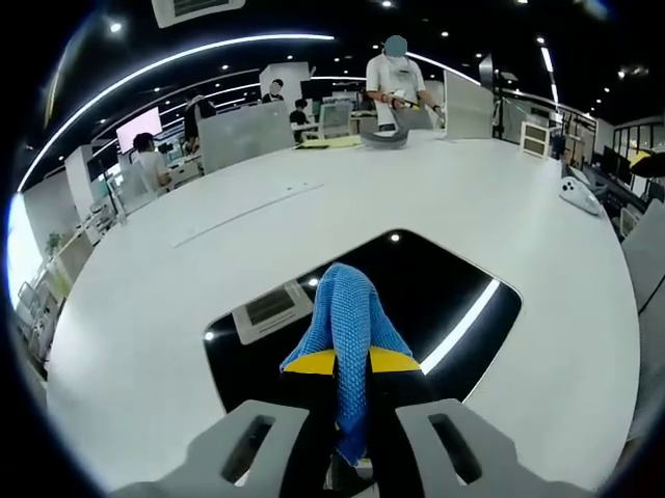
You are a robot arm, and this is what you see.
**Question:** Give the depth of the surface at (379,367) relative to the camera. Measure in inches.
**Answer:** Approx. 3.3 inches

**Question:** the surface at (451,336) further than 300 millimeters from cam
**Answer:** No

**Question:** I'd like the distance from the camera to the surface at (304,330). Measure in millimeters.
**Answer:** Approx. 146 millimeters

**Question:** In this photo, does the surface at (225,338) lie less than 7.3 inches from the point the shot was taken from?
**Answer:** Yes

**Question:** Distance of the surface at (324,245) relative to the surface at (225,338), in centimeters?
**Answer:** Approx. 14.0 centimeters

